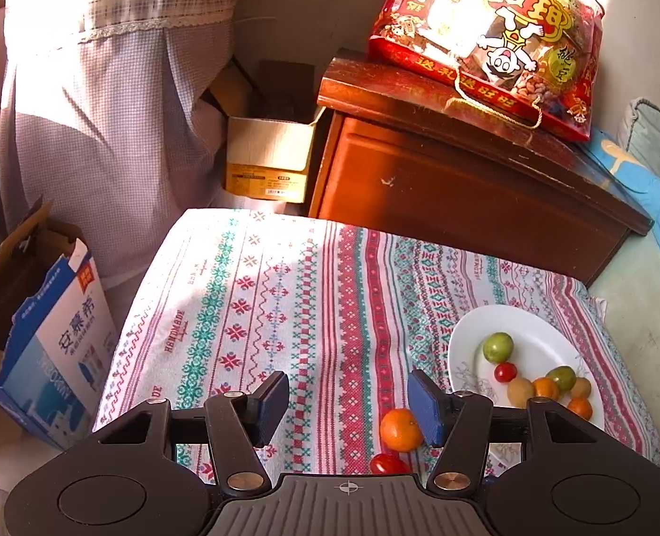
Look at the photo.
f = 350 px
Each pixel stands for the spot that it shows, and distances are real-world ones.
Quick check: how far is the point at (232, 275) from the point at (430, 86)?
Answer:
37.3 cm
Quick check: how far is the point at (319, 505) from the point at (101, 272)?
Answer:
56.9 cm
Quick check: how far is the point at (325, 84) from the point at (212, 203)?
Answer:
31.9 cm
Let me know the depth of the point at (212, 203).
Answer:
55.7 cm
